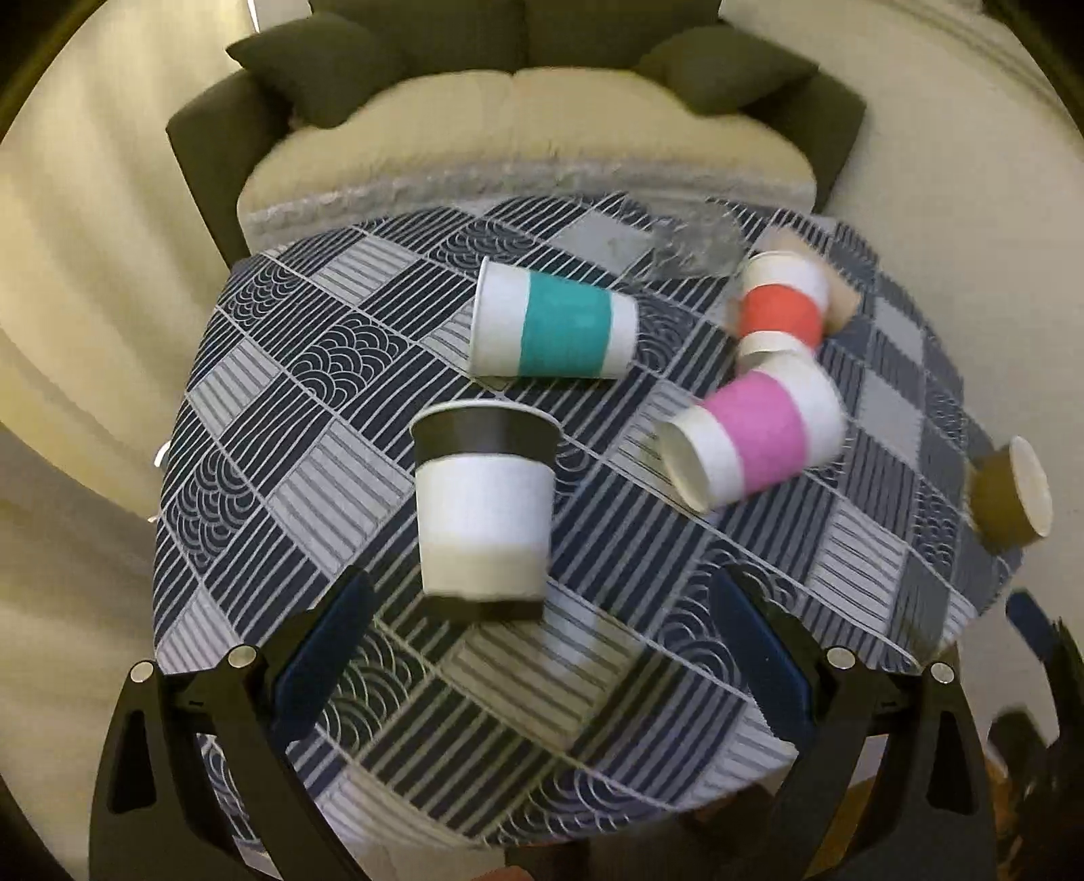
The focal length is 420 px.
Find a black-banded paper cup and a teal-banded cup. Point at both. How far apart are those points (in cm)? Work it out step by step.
Black-banded paper cup: pixel (483, 475), depth: about 17.0 cm
Teal-banded cup: pixel (536, 322), depth: about 21.5 cm
Offset across the image: about 8.1 cm
Depth offset = 21.5 - 17.0 = 4.5 cm
Distance = sqrt(offset across the image^2 + depth offset^2) = sqrt(8.1^2 + 4.5^2) = 9.3 cm
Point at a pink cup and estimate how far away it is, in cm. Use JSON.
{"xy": [777, 423], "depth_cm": 18.8}
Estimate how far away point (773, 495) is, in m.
0.236
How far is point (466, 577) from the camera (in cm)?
16.0
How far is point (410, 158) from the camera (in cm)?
53.6
